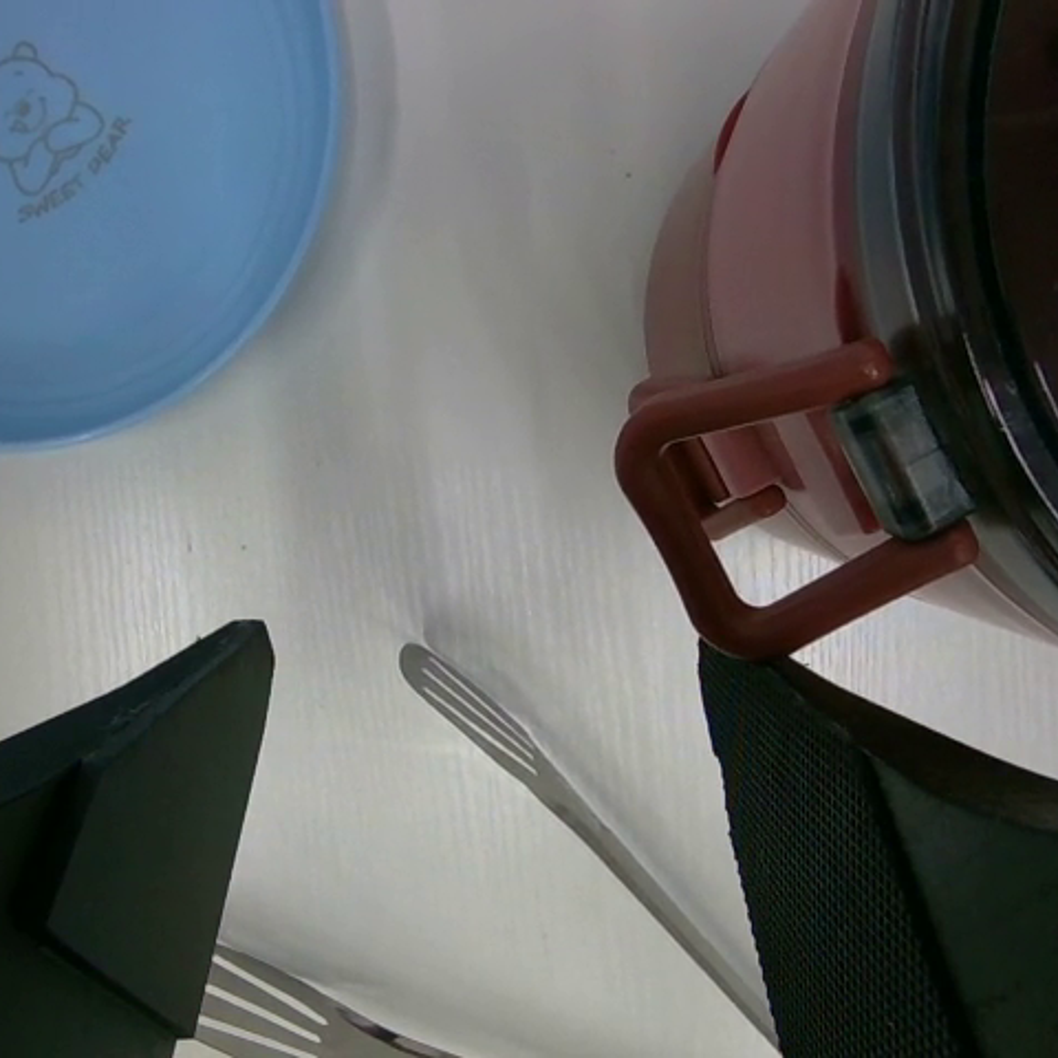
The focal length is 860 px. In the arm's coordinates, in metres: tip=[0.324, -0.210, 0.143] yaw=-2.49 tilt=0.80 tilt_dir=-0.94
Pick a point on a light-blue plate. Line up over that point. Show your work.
Light-blue plate: pixel (36, 208)
Where the gripper would land: (475, 564)
Offset right in the picture ≈ -0.133 m
Offset up in the picture ≈ 0.110 m
Picture right, in the arm's axes = (cos(yaw), sin(yaw)) = (cos(-2.49), sin(-2.49)) = (-0.795, -0.606)
Picture up, in the arm's axes = (-sin(yaw), cos(yaw)) = (0.606, -0.795)
Move = offset right × picture right + offset up × picture up = -0.133 × (-0.795, -0.606) + 0.110 × (0.606, -0.795) = (0.172, -0.007) m
Target = tip + move = (0.324, -0.210) + (0.172, -0.007) = (0.496, -0.217) m
Length of the move = √(0.172² + (-0.007)²) = 0.172 m
Already lined up (within 0.02 m)? 0.172 ≥ 0.02, so no
